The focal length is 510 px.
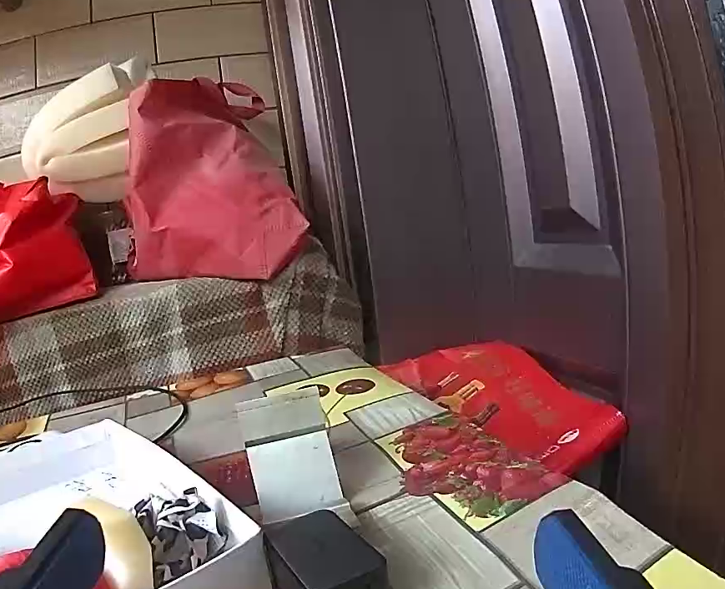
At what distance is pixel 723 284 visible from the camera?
283 mm

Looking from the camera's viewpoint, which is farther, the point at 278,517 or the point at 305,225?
the point at 305,225

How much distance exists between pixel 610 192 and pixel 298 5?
610 millimetres

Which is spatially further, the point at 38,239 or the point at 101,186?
the point at 101,186

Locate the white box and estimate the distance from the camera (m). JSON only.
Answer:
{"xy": [196, 581], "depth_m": 0.196}

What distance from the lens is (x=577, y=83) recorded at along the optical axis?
1.760ft

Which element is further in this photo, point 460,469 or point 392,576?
point 460,469

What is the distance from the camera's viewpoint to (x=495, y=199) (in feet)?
2.43

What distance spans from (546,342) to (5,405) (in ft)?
2.58

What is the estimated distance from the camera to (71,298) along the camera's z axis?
67.8 cm

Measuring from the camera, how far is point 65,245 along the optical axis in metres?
0.68

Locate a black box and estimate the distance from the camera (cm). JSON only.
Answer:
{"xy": [334, 586], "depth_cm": 19.2}

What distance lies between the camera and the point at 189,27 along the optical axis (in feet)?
3.24

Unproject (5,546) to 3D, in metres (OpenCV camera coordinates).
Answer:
(-0.251, 0.170, 0.266)

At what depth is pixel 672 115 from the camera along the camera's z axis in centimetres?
29.7

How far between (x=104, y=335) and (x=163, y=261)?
0.447 feet

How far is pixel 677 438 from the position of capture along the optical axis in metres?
0.33

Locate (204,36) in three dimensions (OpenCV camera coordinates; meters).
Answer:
(-0.329, -0.581, 1.000)

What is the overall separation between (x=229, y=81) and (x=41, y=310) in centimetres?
64.4
